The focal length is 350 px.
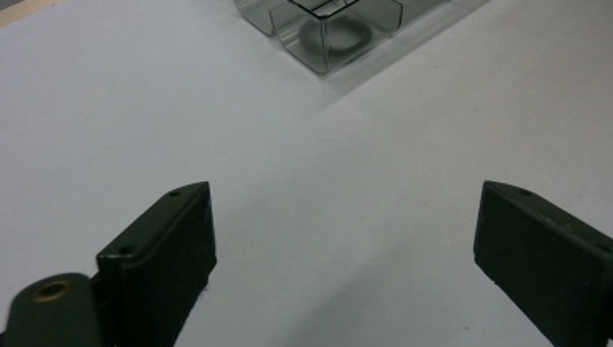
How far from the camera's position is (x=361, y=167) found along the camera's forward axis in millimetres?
187

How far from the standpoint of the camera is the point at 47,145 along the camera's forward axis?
0.23 meters

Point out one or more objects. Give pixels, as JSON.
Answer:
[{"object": "ring", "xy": [336, 37]}]

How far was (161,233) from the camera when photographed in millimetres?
74

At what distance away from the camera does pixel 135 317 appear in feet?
0.22

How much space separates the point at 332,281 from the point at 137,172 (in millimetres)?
133

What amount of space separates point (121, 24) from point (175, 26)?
2.14 inches

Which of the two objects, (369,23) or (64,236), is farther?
(369,23)

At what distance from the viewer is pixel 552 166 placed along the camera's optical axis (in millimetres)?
171

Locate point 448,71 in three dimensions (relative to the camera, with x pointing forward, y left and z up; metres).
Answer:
(0.218, -0.090, 0.065)

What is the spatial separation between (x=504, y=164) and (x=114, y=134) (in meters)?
0.23

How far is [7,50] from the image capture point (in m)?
0.31

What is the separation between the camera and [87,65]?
0.28 metres

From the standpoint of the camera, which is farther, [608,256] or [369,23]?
[369,23]

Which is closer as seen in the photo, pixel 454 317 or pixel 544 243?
pixel 544 243

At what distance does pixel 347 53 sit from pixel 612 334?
210 mm

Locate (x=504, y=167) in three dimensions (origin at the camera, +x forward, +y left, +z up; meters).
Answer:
(0.175, -0.102, 0.003)

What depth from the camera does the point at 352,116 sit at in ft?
0.69
